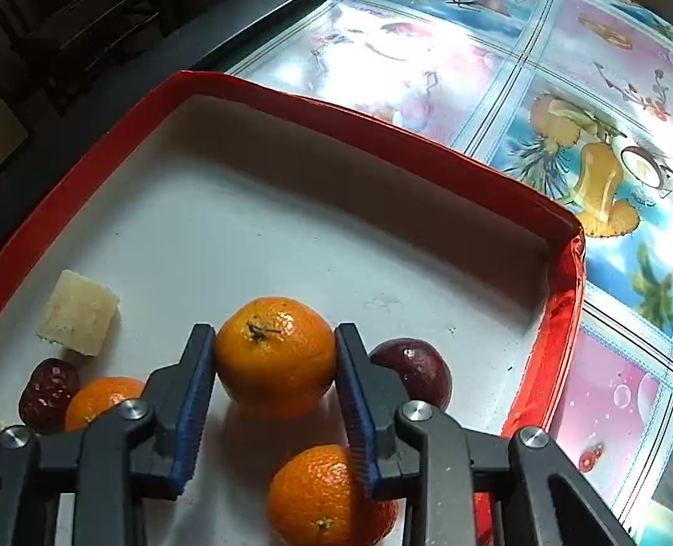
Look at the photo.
Point <532, 216> or the fruit-print tablecloth located at <600, 147>: which one is nearer the camera?
Point <532, 216>
Quick one: depth of point <278, 377>? Round it.
About 10 centimeters
What depth would a depth sensor at the camera report for point <305, 158>? Round it.
About 17 centimeters
What's the depth to point <371, 260>? Round it.
About 15 centimeters
If you stretched a string from the fruit-print tablecloth located at <600, 147> straight to point <371, 260>, how long would it be? Round it.
About 15 centimeters
From where this photo was taken, how far away is point <69, 237>? Round it.
About 15 centimeters
Between point <312, 26> and point <505, 459>, which is nearer the lens?
Point <505, 459>
